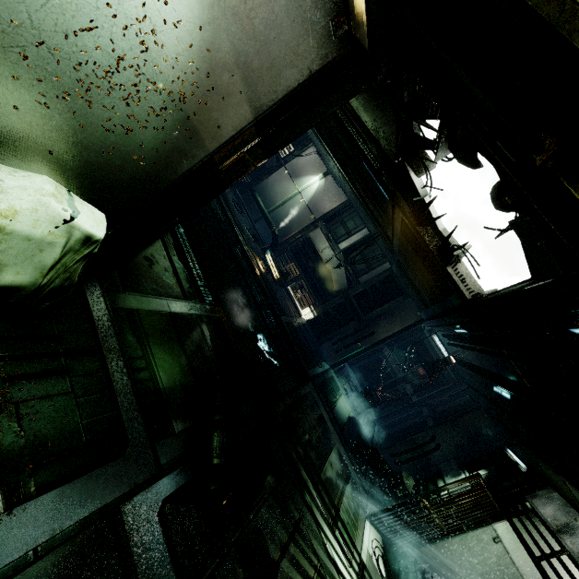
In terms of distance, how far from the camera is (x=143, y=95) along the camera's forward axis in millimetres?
1937

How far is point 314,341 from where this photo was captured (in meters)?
12.5

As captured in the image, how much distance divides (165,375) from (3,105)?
326cm

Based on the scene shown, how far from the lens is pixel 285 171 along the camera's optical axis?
47.9ft

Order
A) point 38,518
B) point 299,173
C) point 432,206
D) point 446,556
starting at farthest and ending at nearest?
point 299,173
point 446,556
point 432,206
point 38,518

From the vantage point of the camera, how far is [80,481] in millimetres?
1983

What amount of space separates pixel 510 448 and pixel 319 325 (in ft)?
24.9

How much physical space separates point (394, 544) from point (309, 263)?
10.2 metres

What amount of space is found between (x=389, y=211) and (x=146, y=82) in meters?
8.07

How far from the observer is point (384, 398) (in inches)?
595

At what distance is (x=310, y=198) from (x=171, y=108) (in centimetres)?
1240

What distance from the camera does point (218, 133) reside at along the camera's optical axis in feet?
8.04

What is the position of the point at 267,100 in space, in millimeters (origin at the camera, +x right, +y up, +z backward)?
(-170, 1527, -2388)

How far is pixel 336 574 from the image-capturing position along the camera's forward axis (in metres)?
5.10

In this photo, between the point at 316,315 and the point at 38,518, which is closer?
the point at 38,518

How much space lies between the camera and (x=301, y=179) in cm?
1426

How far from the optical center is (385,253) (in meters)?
11.7

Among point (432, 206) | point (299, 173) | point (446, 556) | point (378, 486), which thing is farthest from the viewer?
point (299, 173)

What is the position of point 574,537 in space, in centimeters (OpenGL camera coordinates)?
(557, -483, -572)

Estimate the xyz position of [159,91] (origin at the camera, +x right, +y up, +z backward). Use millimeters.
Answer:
(-809, 1239, -1857)

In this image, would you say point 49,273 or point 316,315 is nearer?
point 49,273

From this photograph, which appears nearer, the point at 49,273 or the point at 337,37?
the point at 49,273

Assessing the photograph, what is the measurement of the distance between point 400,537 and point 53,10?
1135 centimetres
